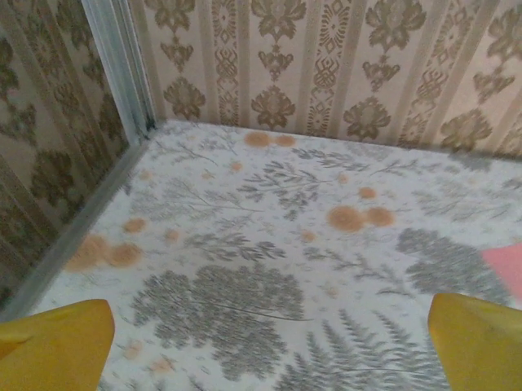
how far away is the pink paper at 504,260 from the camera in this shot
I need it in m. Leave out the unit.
0.329
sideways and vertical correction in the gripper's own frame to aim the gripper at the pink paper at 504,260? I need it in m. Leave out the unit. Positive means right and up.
(+0.249, -0.132)
